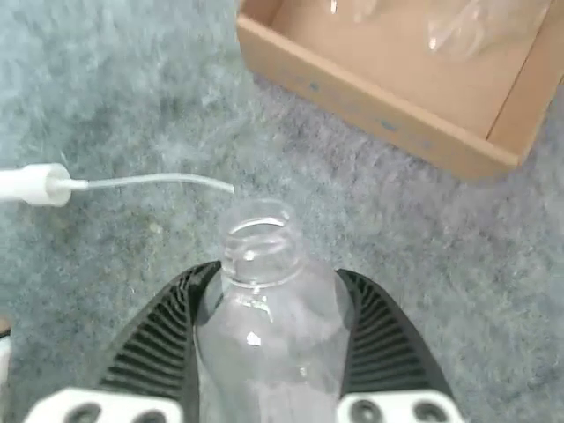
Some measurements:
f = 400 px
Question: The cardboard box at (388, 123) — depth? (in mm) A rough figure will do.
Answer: 220 millimeters

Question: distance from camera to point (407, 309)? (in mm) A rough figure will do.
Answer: 239 millimeters

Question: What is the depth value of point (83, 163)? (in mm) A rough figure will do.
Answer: 246 millimeters

